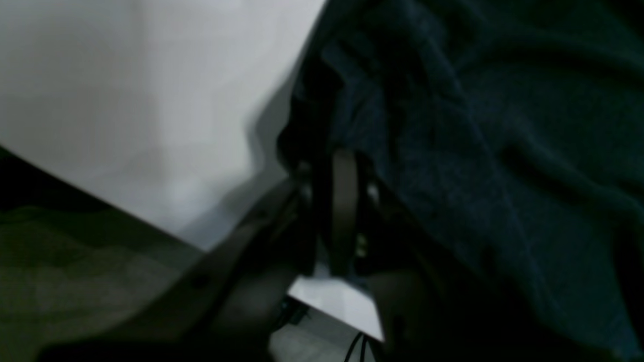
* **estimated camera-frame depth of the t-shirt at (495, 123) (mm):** 141
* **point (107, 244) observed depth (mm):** 786
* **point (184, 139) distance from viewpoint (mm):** 120
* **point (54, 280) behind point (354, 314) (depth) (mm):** 619
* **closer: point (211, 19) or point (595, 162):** point (211, 19)
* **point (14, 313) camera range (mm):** 781
